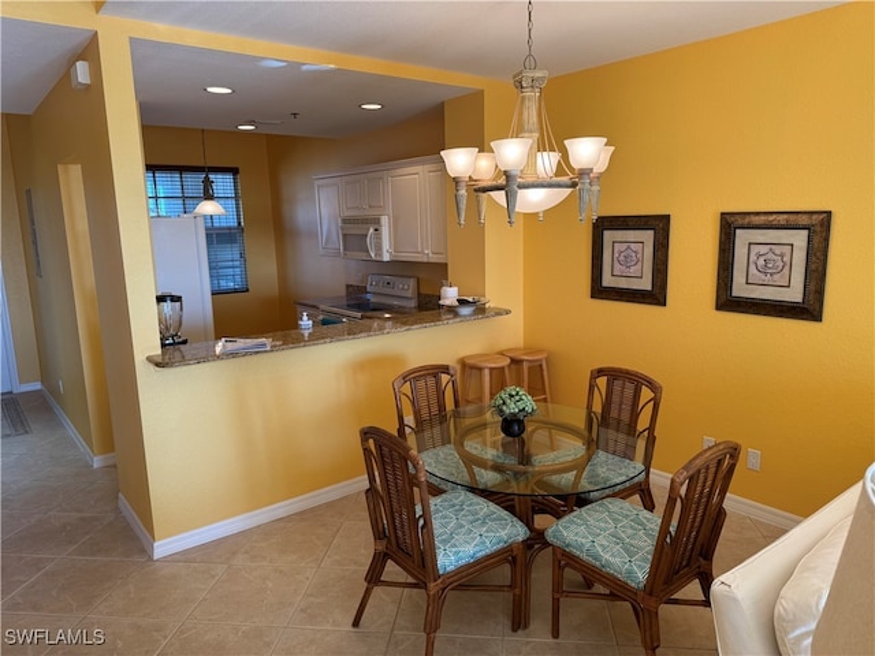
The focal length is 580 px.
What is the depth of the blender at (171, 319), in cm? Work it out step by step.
Edge pixels: (167, 292), (174, 346)
True size: about 33.8 cm
Size in pixels = sqrt((174 - 167)^2 + (346 - 292)^2) = 54 px
Depth = focal length * true size / size in pixels = 580 * 33.8 / 54 = 363.0 cm
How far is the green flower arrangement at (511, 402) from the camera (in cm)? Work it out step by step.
Edge pixels: (490, 405), (536, 405)
True size: about 20.4 cm
Size in pixels = 536 - 490 = 46 px
Depth = focal length * true size / size in pixels = 580 * 20.4 / 46 = 257.2 cm
